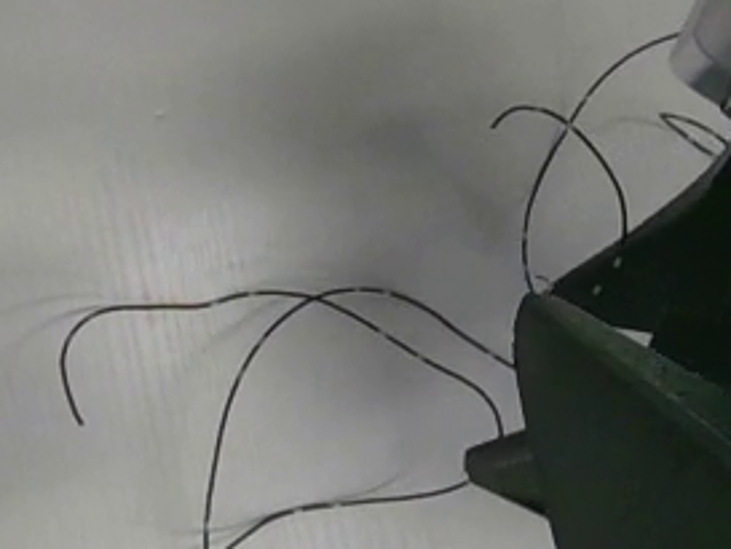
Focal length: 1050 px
Of the spot at 619,113 and the spot at 641,301, the one farther from the camera is the spot at 619,113.
The depth of the spot at 194,25 exceeds that of the spot at 670,539 by 10 inches.
The real-world distance between the spot at 303,231 and the spot at 194,25 is approximately 3 inches.
Looking through the camera, the spot at 726,188 is about 12 inches away.
